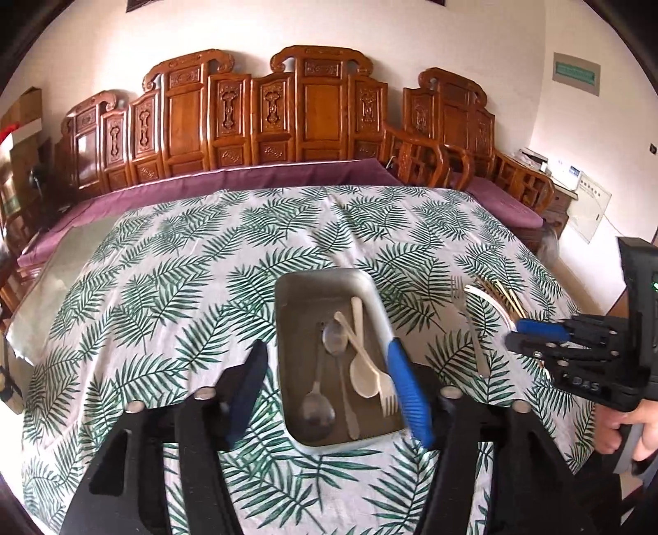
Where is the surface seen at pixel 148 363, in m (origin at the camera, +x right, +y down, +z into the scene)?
(-0.232, 0.107, 0.253)

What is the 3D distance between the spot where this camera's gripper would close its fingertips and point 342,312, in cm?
20.6

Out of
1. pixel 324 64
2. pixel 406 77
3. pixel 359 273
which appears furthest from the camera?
pixel 406 77

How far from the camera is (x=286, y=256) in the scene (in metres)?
0.424

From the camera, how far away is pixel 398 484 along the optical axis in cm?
18.1

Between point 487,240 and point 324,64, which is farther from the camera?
point 324,64

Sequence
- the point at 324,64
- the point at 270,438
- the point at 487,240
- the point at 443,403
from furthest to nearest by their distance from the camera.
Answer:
1. the point at 324,64
2. the point at 487,240
3. the point at 270,438
4. the point at 443,403

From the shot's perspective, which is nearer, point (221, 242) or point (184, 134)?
point (221, 242)

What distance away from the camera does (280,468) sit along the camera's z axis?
0.191 metres

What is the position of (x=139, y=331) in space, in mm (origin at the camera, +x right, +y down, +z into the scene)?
(-272, 73, 285)

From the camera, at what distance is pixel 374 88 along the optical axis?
1023 mm

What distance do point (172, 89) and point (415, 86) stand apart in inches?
51.69

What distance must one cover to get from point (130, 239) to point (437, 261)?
2.178 ft

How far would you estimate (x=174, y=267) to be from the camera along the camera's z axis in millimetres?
387

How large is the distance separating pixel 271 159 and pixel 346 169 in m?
0.386

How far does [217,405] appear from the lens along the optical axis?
0.078m

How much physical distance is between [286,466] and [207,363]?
0.499ft

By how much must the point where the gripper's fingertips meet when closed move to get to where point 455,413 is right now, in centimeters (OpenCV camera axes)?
(4.3, 1.1, -6.1)

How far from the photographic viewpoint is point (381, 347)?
0.294m

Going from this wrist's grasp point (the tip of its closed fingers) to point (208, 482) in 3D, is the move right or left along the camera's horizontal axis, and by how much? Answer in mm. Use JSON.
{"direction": "left", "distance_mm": 31}

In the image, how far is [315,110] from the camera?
1.051 meters

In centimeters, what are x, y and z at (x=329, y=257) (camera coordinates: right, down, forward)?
(0.2, -3.9, 42.6)

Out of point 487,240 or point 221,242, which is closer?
point 221,242

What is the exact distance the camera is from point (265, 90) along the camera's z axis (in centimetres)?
95.5

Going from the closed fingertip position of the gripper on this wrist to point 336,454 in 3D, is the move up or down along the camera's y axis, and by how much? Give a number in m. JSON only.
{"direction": "down", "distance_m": 0.136}

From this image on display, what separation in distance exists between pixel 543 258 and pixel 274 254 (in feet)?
6.059

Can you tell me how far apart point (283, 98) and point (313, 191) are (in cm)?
77.8
